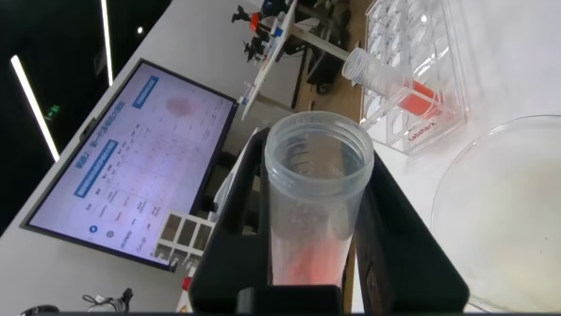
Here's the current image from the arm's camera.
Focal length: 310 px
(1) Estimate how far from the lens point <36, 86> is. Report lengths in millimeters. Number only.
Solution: 3772
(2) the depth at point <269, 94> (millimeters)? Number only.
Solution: 4354
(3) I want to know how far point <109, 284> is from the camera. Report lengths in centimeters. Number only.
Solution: 259.8
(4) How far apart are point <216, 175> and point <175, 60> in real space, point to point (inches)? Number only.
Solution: 62.4
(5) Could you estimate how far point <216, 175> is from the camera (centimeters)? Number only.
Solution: 331.9
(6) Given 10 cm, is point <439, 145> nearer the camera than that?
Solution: no
